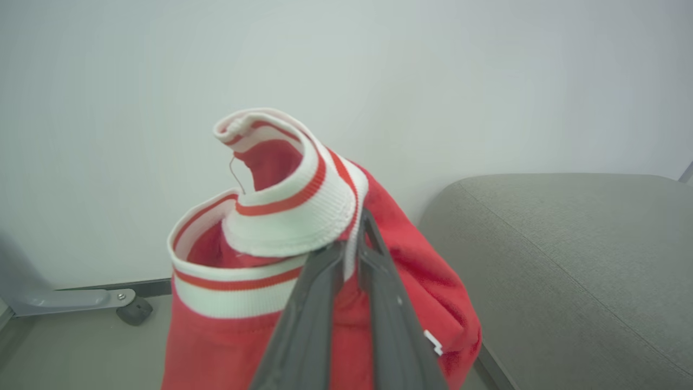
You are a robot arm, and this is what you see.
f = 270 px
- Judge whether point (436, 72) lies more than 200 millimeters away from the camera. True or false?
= True.
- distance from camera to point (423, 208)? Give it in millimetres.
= 729
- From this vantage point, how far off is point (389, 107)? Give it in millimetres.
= 543
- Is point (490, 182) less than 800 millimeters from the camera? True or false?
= True.
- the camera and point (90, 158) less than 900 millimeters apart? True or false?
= True.
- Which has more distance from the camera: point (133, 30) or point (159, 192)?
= point (159, 192)
